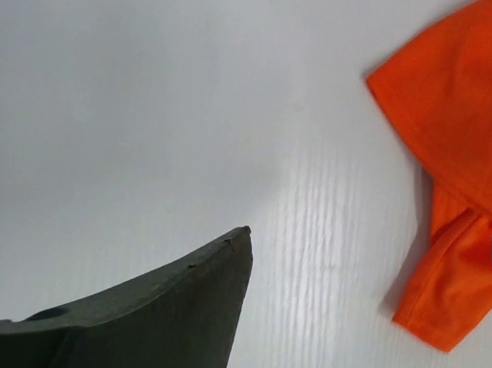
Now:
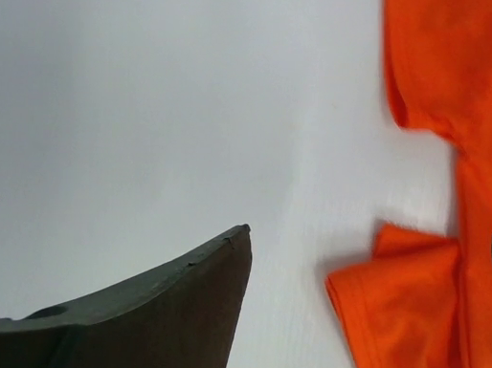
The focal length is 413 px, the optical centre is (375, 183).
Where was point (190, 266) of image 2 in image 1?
on the gripper
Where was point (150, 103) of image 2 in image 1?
[34, 110]
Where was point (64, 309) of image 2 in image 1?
on the gripper
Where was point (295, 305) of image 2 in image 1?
[261, 359]
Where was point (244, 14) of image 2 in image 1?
out of view
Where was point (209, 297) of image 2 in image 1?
on the gripper
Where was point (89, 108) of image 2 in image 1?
out of view
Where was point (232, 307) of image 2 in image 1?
on the gripper
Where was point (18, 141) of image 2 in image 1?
out of view
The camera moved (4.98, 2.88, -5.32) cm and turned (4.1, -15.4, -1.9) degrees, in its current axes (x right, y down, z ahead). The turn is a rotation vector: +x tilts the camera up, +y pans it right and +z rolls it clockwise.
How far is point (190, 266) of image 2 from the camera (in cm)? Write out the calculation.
Match in image 1: it moves with the camera, so can't triangulate
Estimated depth ≈ 10.3 cm
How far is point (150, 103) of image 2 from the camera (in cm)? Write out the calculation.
Match in image 1: (34, 110)
Lens distortion: small
With the camera's turn undone = (34, 110) rotated by (-4.1, 15.4, 1.9) degrees = (194, 141)
Shift in x = 194 − 150 = 44 px
Pixels from centre = 194 − 375 = -181 px
Depth = (focal length × move right − pixels from centre × move ahead) / shift = (413 × 4.98 − (-181) × (-5.32)) / 44 = (2056.74 − 962.92) / 44 = 1093.82 / 44 = 24.9 cm
